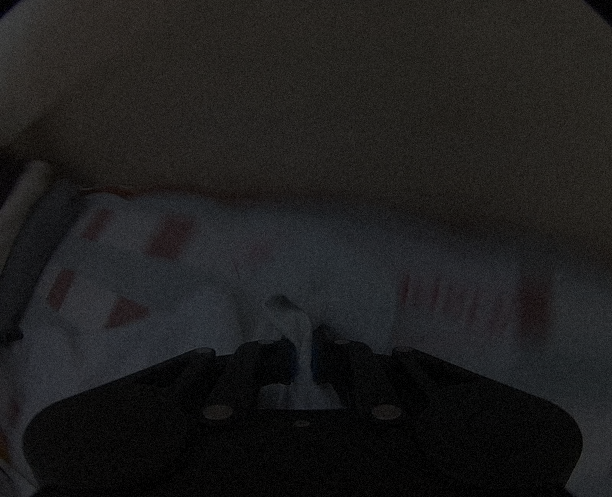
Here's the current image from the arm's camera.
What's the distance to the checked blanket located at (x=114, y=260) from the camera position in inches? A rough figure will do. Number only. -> 13
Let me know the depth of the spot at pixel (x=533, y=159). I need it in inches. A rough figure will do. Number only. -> 8
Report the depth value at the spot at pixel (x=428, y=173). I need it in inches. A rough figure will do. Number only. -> 11
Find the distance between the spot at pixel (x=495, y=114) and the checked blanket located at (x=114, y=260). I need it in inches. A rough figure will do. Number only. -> 19
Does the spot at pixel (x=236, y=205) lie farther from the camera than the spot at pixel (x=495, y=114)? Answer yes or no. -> Yes
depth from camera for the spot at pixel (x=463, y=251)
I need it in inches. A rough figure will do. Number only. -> 9
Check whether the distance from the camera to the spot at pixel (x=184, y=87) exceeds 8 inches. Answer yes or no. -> Yes
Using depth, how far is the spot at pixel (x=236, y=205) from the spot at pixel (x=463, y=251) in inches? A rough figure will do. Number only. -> 10
